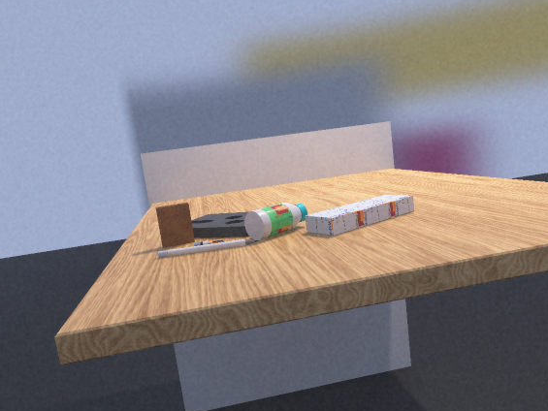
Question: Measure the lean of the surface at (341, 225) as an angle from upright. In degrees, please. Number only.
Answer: 0

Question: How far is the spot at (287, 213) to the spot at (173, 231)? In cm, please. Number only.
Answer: 18.3

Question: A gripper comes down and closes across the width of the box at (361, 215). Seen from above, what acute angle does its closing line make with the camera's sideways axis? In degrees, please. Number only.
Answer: 55

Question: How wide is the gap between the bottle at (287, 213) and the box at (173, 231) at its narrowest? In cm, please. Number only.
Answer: 9.0

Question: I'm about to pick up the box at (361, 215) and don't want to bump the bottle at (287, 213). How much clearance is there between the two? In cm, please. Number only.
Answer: 2.2

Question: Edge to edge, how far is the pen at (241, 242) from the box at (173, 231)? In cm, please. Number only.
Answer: 6.3

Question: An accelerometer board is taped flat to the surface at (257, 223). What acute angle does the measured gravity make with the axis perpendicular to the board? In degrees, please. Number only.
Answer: 89

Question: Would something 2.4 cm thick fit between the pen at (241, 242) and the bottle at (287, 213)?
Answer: No.

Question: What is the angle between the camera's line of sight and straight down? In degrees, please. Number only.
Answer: 82

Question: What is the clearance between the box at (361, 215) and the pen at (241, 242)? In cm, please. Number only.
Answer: 8.2

